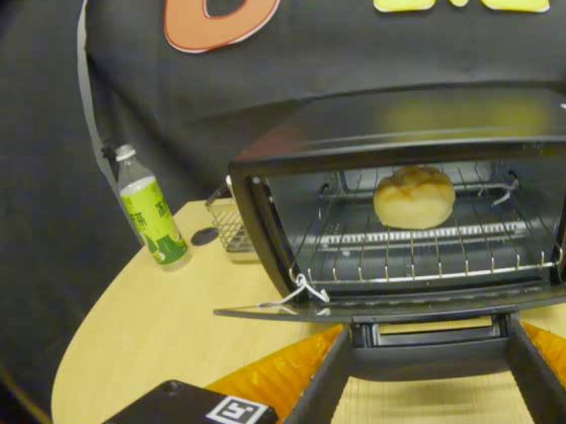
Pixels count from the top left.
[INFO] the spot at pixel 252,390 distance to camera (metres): 0.10
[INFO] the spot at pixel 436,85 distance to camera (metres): 0.49
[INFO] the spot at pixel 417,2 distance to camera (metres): 0.44
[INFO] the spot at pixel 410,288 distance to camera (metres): 0.27
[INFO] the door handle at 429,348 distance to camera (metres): 0.13
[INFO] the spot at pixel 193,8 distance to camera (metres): 0.56
